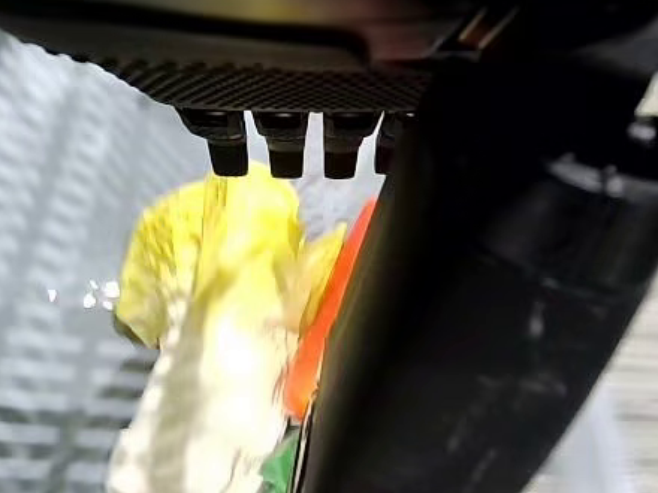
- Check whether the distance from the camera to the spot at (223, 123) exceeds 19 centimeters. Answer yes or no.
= No.
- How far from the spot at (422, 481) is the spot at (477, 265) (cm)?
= 4.8
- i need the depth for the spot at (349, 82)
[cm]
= 7.2
